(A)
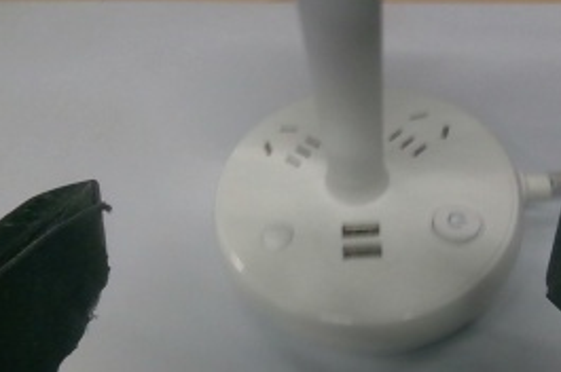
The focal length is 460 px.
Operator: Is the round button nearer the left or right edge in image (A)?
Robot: right
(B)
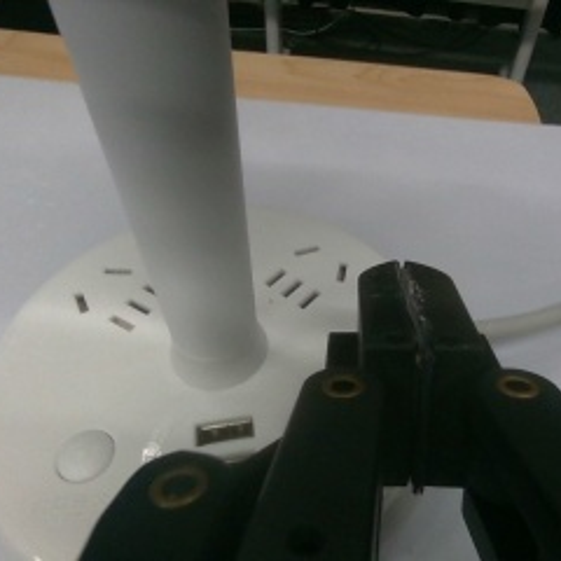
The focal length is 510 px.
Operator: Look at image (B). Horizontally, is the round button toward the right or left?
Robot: left
